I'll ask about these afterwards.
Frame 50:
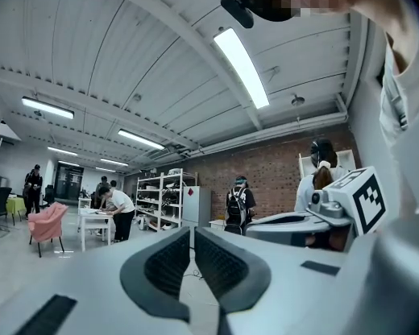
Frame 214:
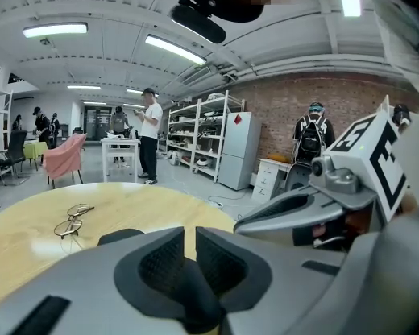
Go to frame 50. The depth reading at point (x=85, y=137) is 2.60 m.
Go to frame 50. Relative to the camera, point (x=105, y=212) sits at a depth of 1.91 m.
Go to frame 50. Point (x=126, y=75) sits 1.31 m from the camera.
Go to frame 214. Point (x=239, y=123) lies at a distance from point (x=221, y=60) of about 1.78 m.
